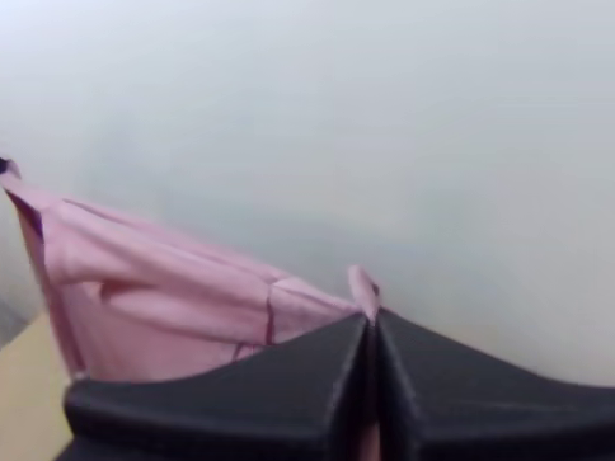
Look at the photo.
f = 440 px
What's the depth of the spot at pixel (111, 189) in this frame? Somewhere near 25.4 in.
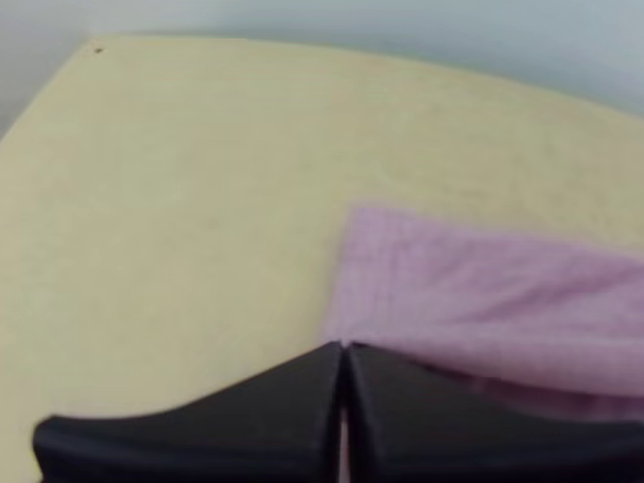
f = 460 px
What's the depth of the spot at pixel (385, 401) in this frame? Somewhere near 2.5 in.
